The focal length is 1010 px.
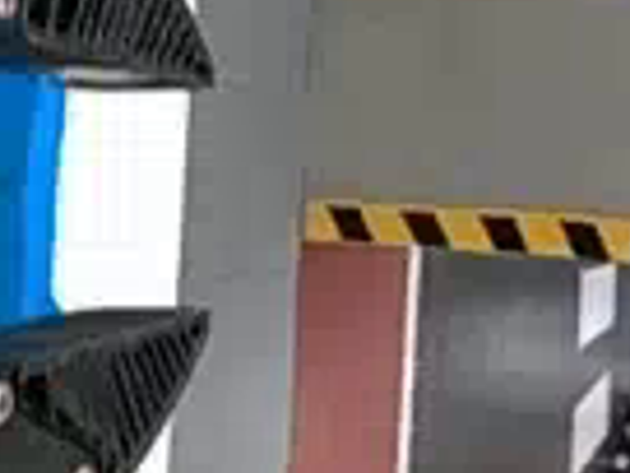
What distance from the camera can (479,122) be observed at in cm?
228.4

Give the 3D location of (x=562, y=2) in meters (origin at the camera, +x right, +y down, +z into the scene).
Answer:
(0.562, -0.535, 2.210)

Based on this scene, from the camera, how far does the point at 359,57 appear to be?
2408mm

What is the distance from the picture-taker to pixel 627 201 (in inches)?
84.27

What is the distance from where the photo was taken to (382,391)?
126.21 inches

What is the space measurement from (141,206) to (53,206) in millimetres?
160

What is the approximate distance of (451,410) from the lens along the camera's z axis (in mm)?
3935

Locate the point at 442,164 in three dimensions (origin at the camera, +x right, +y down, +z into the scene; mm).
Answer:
(299, -167, 2318)

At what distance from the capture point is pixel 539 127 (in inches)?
87.64

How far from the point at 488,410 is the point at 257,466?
232.9 cm

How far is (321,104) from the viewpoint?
2.44 meters

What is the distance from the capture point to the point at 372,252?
3053 millimetres

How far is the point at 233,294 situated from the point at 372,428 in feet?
3.65

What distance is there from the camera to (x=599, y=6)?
7.139ft

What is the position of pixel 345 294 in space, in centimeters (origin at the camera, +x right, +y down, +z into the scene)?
(9.6, 16.2, 287.6)

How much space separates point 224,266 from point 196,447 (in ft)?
1.19
